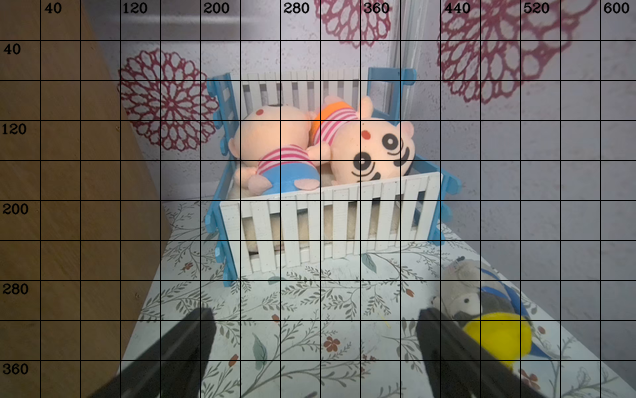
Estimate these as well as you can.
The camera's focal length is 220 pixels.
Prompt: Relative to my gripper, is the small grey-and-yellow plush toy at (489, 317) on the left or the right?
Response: Right

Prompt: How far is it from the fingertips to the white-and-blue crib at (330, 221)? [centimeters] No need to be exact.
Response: 19 centimeters

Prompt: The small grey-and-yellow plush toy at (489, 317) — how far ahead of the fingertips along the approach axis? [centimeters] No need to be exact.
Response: 6 centimeters

